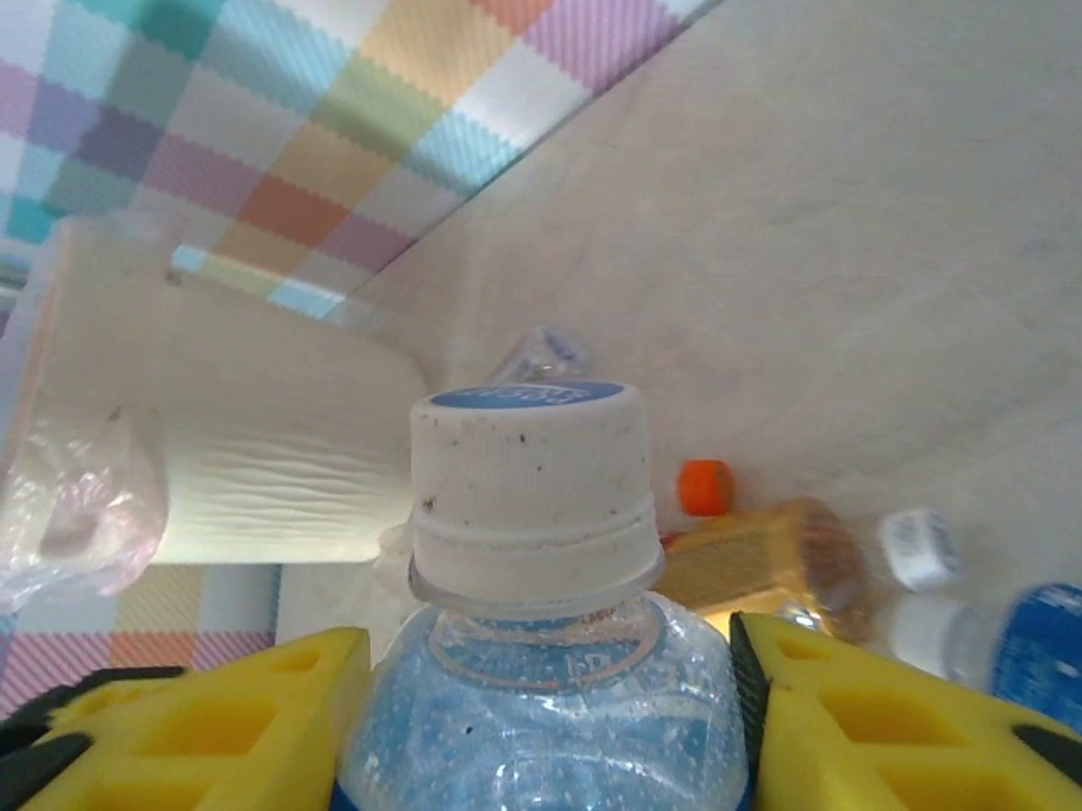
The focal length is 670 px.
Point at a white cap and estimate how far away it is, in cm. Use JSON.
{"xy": [535, 524], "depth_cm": 7.2}
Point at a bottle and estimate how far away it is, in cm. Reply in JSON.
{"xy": [550, 685], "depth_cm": 7.3}
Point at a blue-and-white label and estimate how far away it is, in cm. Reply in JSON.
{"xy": [1038, 658], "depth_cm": 20.7}
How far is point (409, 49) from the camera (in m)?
0.498
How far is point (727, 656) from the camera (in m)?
0.086
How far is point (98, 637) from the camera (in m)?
0.720
